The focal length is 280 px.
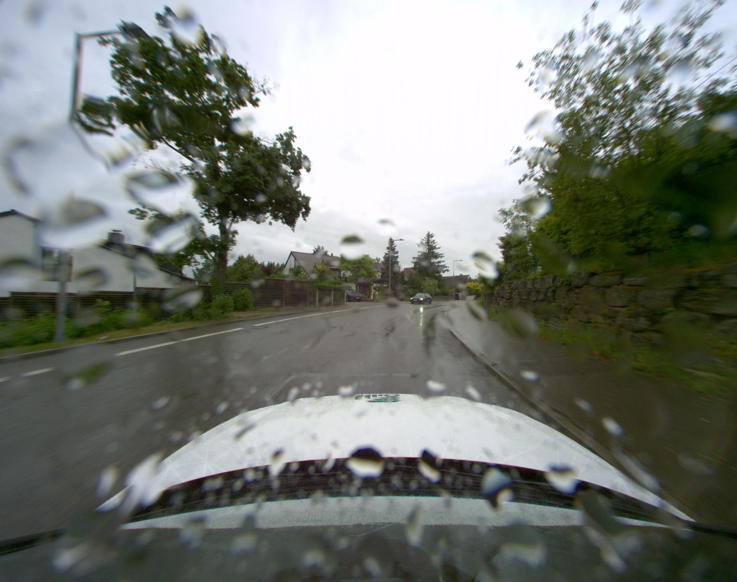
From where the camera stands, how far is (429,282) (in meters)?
52.4

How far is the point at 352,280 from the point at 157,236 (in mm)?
26242

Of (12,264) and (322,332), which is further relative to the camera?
(12,264)

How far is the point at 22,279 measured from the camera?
16570 mm

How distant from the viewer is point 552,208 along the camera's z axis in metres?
7.50

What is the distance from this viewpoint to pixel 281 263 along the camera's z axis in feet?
174

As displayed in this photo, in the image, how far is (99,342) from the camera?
700 cm

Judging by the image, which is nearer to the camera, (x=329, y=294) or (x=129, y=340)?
(x=129, y=340)

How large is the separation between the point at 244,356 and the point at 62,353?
3.96m

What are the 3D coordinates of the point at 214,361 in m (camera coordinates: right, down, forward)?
(-3.27, 1.46, 5.68)

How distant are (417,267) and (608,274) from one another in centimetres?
5340

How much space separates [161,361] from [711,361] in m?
9.17

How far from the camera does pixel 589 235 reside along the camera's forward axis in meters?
7.57

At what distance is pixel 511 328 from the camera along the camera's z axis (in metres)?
10.1

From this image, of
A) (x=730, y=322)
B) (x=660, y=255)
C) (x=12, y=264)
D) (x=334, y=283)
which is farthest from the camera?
(x=334, y=283)

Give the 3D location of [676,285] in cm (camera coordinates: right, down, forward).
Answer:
(549, -8, 500)

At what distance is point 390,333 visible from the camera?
960cm

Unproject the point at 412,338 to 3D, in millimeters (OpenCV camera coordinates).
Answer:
(1251, 1553, 8771)

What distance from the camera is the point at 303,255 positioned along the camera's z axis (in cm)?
4471

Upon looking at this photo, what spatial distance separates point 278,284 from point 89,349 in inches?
544

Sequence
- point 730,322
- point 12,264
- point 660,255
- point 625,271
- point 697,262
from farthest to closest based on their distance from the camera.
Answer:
point 12,264
point 660,255
point 625,271
point 697,262
point 730,322

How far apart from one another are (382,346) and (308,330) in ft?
12.6

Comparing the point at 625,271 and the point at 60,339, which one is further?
the point at 60,339
